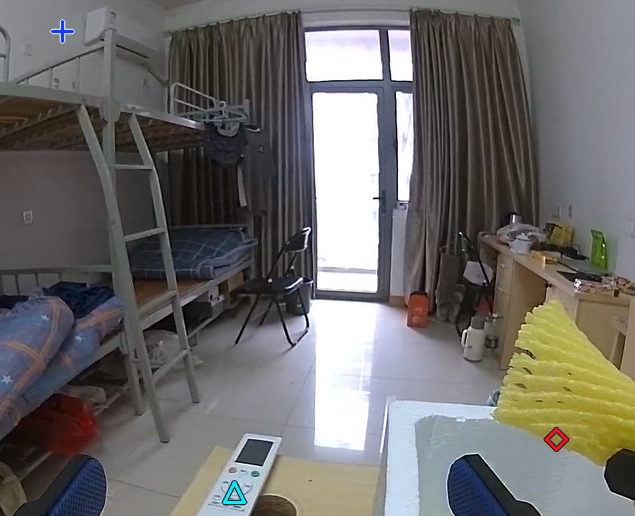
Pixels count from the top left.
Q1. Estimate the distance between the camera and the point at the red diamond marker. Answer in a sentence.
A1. The distance from the camera to the point at the red diamond marker comes out to 0.13 m.

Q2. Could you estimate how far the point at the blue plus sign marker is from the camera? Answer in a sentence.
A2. From the lens, the point at the blue plus sign marker is about 2.20 m away.

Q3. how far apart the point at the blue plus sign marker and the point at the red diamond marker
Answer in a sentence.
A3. The actual distance between the point at the blue plus sign marker and the point at the red diamond marker is close to 3.31 m.

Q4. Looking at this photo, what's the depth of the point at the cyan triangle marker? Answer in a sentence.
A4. The z-distance from the camera to the point at the cyan triangle marker is 0.35 m.

